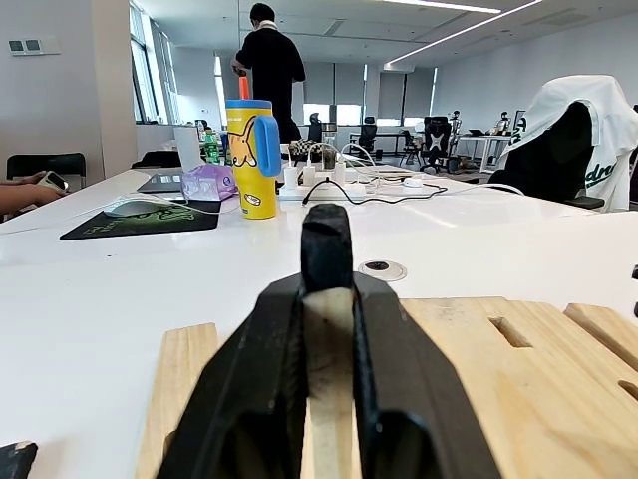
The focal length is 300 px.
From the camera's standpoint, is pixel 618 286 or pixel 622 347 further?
pixel 618 286

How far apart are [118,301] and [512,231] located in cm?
56.4

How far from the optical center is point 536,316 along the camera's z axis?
24.1 cm

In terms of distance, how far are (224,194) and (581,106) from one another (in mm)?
1590

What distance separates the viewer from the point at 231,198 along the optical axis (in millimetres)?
785

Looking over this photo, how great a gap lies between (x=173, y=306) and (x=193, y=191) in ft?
1.744

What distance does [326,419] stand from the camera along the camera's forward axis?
79 millimetres

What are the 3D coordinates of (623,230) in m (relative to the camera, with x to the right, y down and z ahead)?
(0.504, -0.054, 0.508)

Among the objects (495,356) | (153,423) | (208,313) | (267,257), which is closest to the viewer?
(153,423)

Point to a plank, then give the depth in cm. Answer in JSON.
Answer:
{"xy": [179, 368], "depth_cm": 19.0}

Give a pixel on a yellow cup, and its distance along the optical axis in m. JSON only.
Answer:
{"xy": [250, 154], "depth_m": 0.549}

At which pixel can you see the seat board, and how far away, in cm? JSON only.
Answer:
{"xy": [498, 368], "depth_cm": 18.5}

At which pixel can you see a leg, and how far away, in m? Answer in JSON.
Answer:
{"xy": [328, 334], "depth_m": 0.078}

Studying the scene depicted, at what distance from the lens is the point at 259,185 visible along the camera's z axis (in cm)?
57.5

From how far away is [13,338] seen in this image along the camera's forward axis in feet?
0.821

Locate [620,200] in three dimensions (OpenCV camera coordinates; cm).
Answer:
(131.9, -27.5, 134.4)

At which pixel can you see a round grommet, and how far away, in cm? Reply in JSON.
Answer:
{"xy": [383, 269], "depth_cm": 36.2}

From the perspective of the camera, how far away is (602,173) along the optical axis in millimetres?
1298

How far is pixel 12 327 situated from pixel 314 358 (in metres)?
0.334

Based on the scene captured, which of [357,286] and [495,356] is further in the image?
[495,356]

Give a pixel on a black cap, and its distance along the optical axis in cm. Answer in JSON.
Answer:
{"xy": [328, 240], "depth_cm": 7.4}

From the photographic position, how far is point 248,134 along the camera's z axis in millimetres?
536

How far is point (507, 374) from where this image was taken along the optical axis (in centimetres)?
18.1
